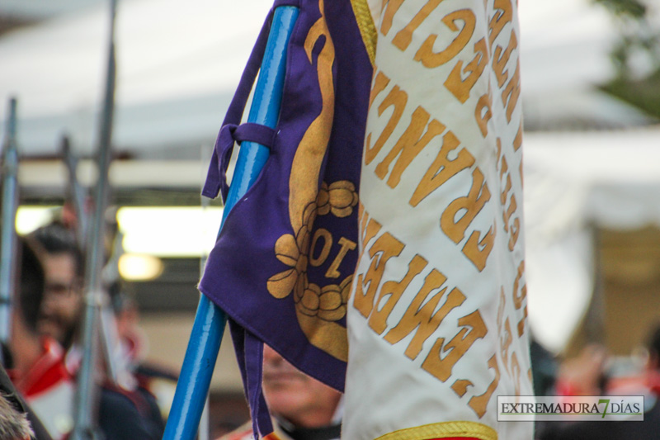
Q1. From where the camera stands, is the blurred background person at (x=65, y=328) or the purple fabric knot at (x=226, y=153) closer?
A1. The purple fabric knot is nearer.

Q2. depth from camera for the spot at pixel (x=576, y=195)
A2. Roughly 3.87 m.

Q3. What's the straight distance from the blurred background person at (x=65, y=328) over to the purple fabric knot at (x=226, y=153)?
A3. I get 1.93 m.

Q4. I need to know which of the spot at pixel (x=197, y=120) and the spot at pixel (x=35, y=354) is farther from the camera.
A4. My answer is the spot at pixel (x=197, y=120).

Q5. What depth would a depth sensor at the camera report for the spot at pixel (x=156, y=86)?
A5. Roughly 3.08 m.

Q6. For the log: distance between the spot at pixel (x=576, y=195) and the spot at pixel (x=35, y=354)?
A6. I get 1.94 m.

Q7. Tell me the distance between the spot at pixel (x=156, y=86) and the spot at pixel (x=197, y=120).
A7. My estimate is 0.15 m.

